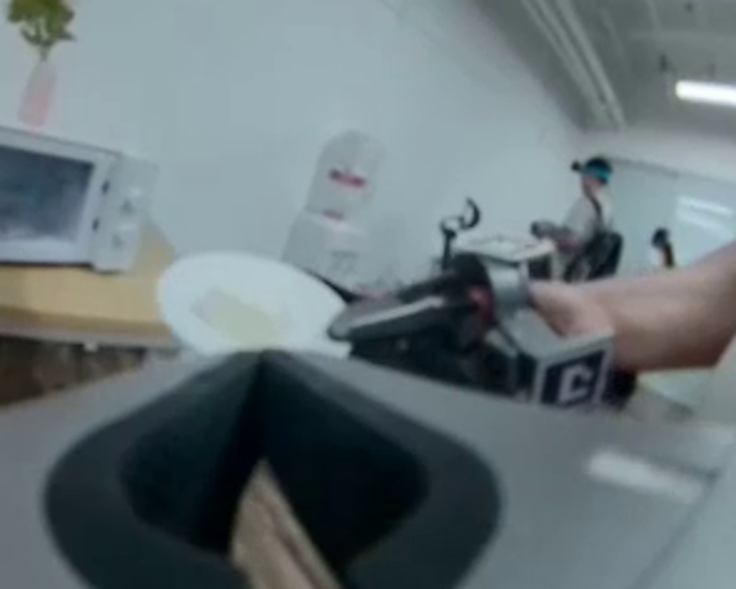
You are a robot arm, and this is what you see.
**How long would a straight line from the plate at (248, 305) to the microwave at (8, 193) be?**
It's about 74.8 centimetres.

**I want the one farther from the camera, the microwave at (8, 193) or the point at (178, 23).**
I think the point at (178, 23).

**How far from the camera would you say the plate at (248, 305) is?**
Depth: 28.3 centimetres.

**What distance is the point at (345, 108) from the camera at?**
The depth is 182.4 centimetres.

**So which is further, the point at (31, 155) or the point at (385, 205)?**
The point at (385, 205) is deeper.

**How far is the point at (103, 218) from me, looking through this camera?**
Somewhere near 58.1 centimetres.

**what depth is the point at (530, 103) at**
Looks like 330.3 centimetres.

